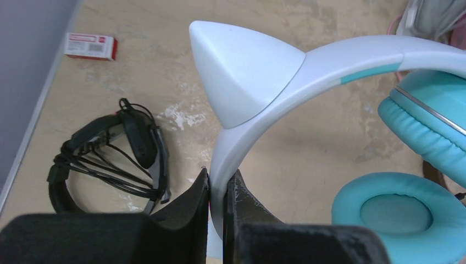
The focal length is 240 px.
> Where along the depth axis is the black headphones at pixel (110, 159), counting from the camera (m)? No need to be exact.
Depth: 0.38 m.
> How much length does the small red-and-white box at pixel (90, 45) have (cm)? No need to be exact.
Roughly 8 cm at its longest.
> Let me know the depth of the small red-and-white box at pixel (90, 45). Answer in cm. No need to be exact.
Around 39 cm.
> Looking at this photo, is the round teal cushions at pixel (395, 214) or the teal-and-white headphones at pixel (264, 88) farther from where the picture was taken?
I'd go with the round teal cushions.
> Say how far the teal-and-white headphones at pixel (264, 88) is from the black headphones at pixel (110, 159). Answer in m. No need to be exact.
roughly 0.37 m
